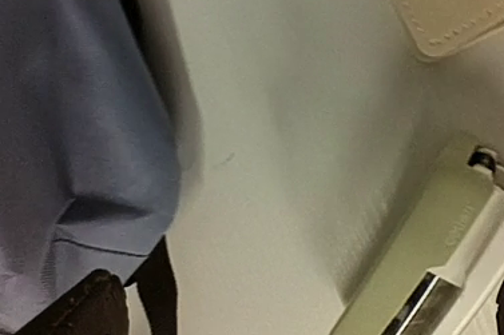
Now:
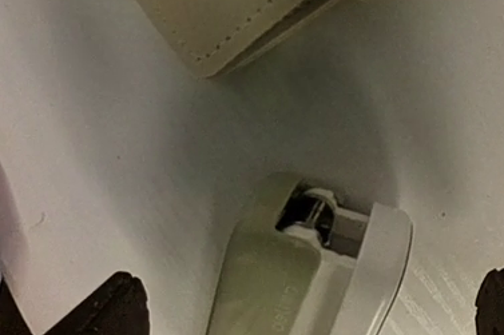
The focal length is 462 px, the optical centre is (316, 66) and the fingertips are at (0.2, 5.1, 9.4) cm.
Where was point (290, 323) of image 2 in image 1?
[460, 238]
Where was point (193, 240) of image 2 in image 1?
[374, 181]
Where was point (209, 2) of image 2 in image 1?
[445, 6]
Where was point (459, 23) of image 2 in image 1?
out of view
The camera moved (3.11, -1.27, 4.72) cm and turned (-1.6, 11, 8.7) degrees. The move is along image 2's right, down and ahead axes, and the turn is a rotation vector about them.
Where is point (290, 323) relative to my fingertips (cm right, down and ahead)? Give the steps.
Match in image 1: (460, 238)
Lens distortion: too large to triangulate
Estimated depth: about 9.0 cm
Right of the camera: about -0.6 cm
Down from the camera: about 5.6 cm
Offset = (right, down, depth) - fingertips = (-0.6, 5.6, 9.0) - (0.2, 5.1, 9.4) = (-0.8, 0.5, -0.4) cm
Between the fingers? yes
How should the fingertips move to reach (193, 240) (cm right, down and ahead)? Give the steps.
Match in image 1: (374, 181)
Lens distortion: too large to triangulate
Estimated depth: about 12.6 cm
Right of the camera: about -3.6 cm
Down from the camera: about 5.1 cm
Offset = (right, down, depth) - fingertips = (-3.6, 5.1, 12.6) - (0.2, 5.1, 9.4) = (-3.8, 0.0, 3.2) cm
Between the fingers? no
